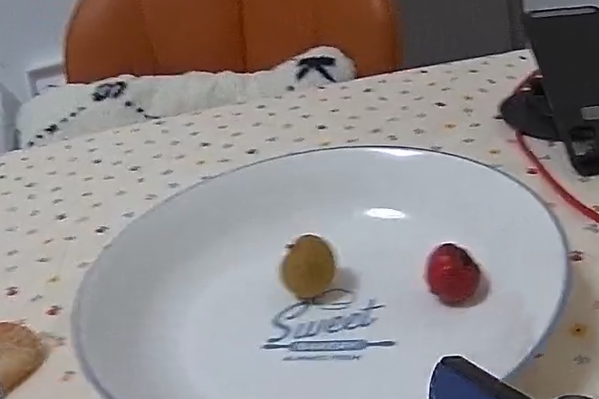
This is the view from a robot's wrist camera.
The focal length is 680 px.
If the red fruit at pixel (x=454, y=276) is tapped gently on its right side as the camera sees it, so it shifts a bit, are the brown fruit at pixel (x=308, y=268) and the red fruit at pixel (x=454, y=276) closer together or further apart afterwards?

closer together

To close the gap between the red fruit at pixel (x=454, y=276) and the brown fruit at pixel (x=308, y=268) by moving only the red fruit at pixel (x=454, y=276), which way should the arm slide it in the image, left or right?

left

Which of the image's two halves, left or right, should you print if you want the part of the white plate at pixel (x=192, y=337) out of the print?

right

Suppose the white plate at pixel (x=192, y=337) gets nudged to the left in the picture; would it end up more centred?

no

